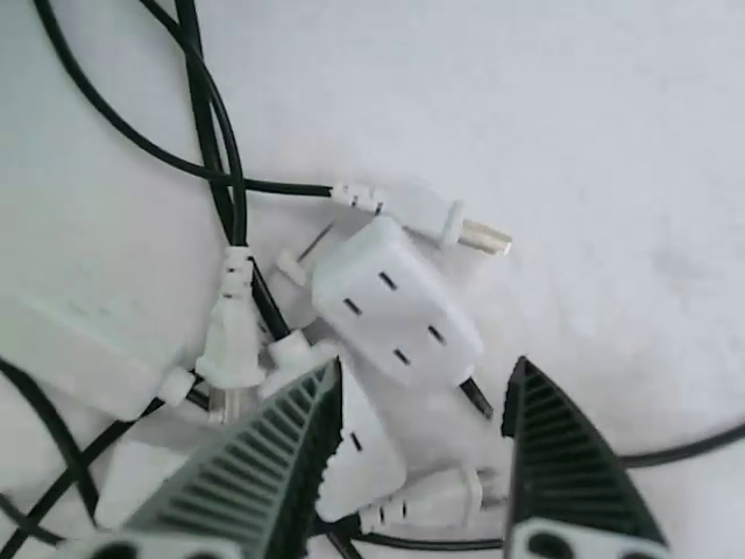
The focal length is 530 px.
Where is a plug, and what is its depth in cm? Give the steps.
Location: (420, 210)
Edge pixels: (334, 186), (512, 243)
Span in the image = √((512 - 334)² + (243 - 186)²) = 187 px
True span ≈ 5.0 cm
Depth = focal length · true span / span in the image = 530 · 5.0 / 187 = 14.2 cm
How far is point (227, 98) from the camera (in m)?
0.134
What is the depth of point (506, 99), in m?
0.139
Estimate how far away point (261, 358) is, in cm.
15.4
